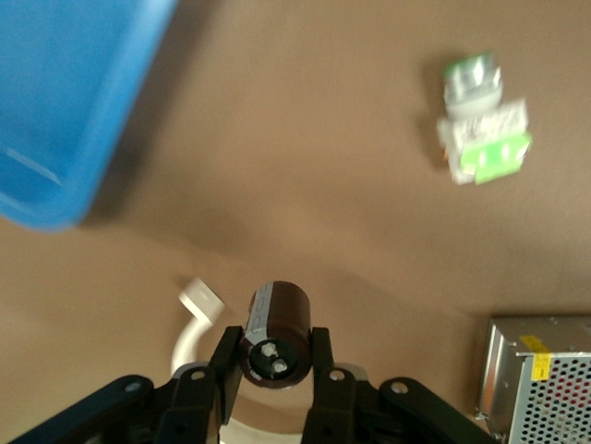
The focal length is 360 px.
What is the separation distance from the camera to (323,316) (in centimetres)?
26.5

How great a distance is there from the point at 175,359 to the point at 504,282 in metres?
0.243

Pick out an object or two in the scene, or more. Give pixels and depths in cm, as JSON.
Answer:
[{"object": "capacitor", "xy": [277, 333], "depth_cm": 14.1}]

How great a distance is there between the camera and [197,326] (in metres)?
0.251

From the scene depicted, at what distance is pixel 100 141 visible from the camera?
7.91 inches

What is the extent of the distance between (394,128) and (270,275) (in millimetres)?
129

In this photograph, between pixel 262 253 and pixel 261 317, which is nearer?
pixel 261 317

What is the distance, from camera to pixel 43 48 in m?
0.210

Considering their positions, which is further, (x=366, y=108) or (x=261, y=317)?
(x=366, y=108)

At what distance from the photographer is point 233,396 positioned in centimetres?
13.9

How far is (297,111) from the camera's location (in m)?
0.216

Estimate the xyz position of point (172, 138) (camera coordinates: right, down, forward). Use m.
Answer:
(-0.080, -0.055, 0.225)

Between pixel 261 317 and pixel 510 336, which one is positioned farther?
pixel 510 336

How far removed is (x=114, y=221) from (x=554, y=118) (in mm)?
287

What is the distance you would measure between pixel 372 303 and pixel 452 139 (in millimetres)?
125

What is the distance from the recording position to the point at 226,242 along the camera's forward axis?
24.8 cm

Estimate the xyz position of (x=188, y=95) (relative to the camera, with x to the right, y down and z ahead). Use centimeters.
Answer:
(-6.6, -7.9, 21.5)

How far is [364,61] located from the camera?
0.670 ft
